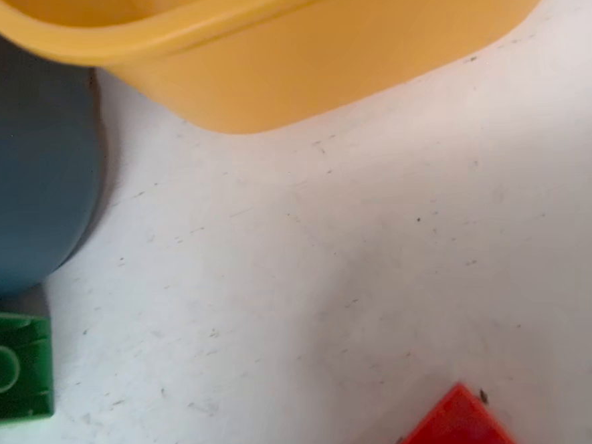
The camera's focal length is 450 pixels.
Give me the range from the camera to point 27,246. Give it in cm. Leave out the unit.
15.6
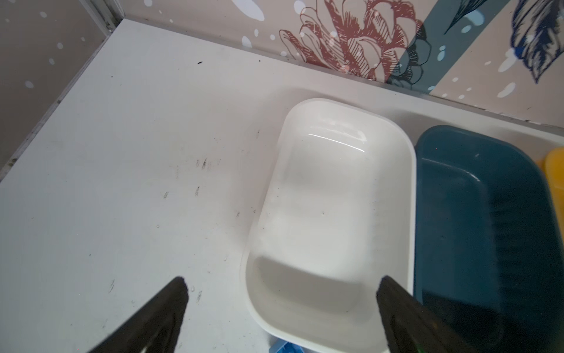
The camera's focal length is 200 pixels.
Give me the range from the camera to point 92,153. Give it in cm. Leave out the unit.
27.3
